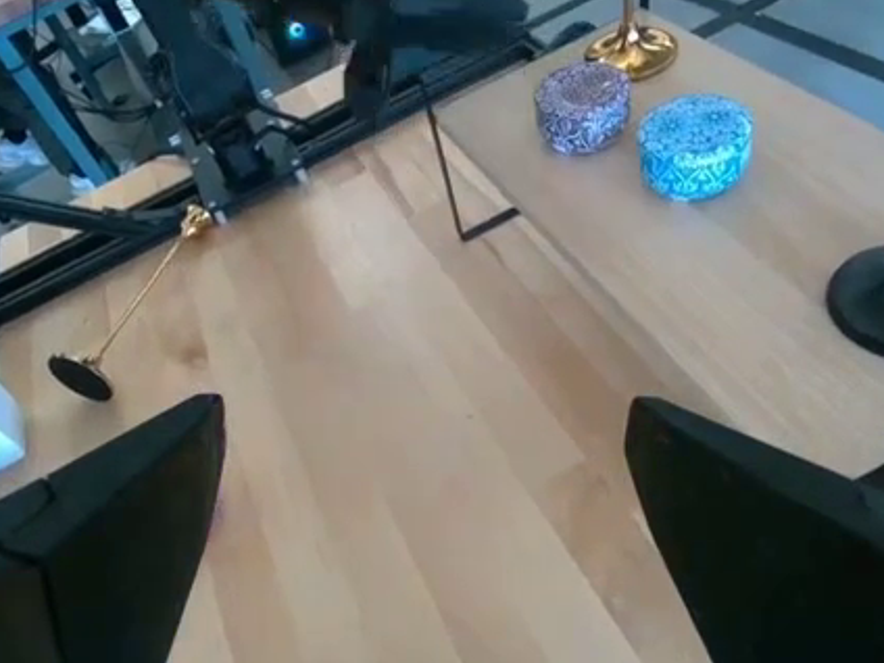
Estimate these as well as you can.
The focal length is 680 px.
In the wrist camera image, pointing straight at the pink tin located at (582, 109) requires the gripper to move up.
Measured left/right from the fingertips, the pink tin located at (582, 109) sits 12.5cm right.
Along the tool axis, the pink tin located at (582, 109) sits beyond the tool tip by 35.7cm.
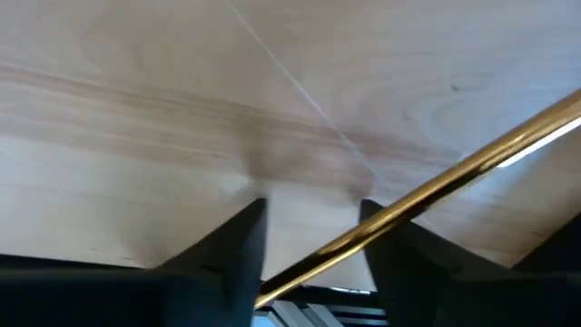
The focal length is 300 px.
In the wrist camera image, pointing straight at the gold holder located at (454, 177) requires the gripper to move up.
Measured left/right from the fingertips, the gold holder located at (454, 177) sits 3.4cm right.
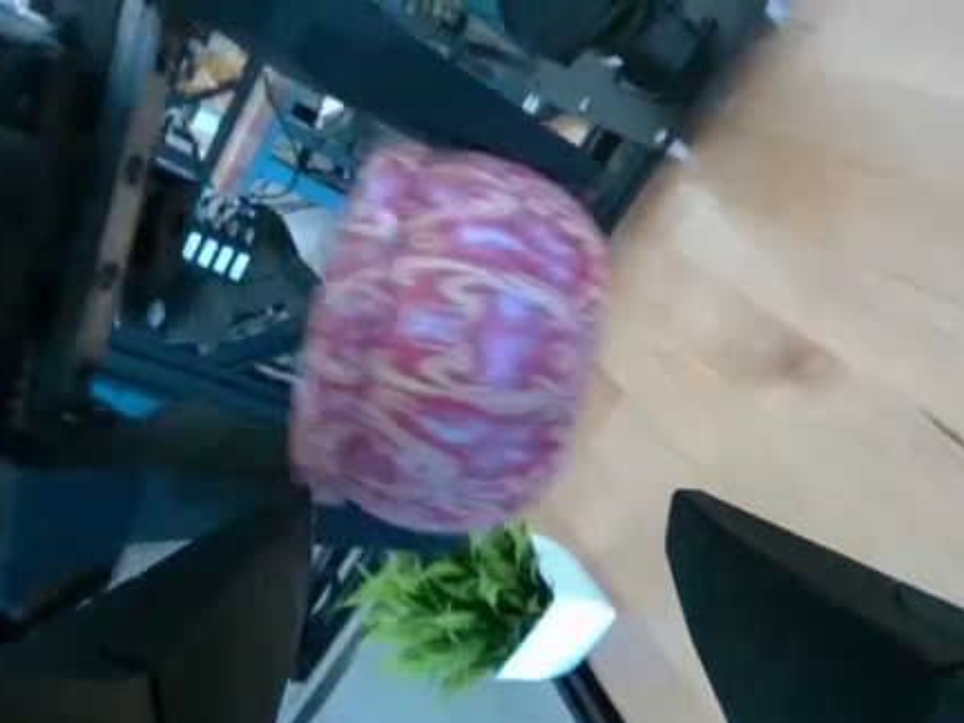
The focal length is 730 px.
In the wrist camera image, pointing straight at the jar requires the gripper to move up.
Measured left/right from the fingertips, the jar sits 0.8cm left.
